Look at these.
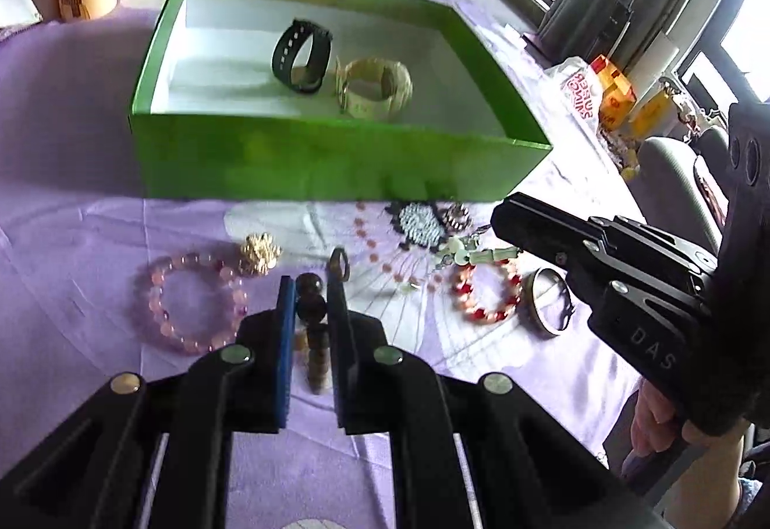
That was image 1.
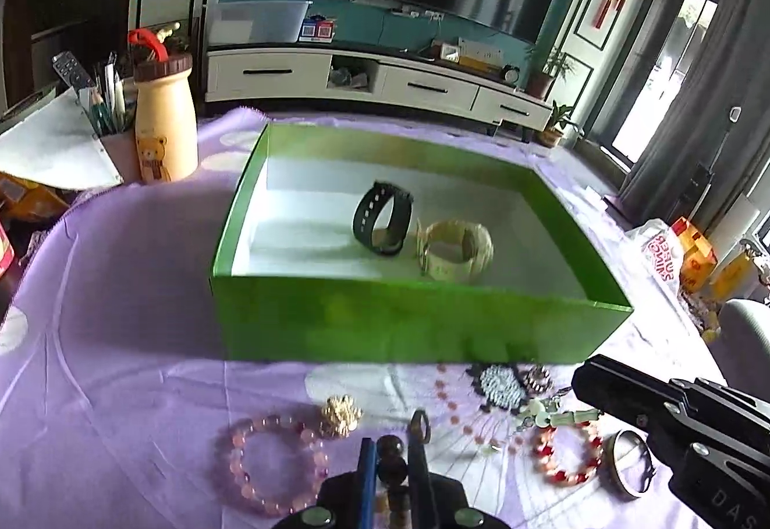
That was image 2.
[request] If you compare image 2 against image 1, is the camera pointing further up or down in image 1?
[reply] down
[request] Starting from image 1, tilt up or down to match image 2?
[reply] up
